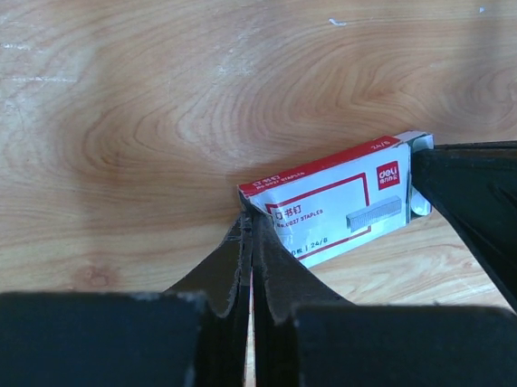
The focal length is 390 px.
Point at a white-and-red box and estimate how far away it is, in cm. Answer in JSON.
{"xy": [342, 199], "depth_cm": 15.0}
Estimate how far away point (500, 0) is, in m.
0.162
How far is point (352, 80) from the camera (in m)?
0.150
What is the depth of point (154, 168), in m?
0.134
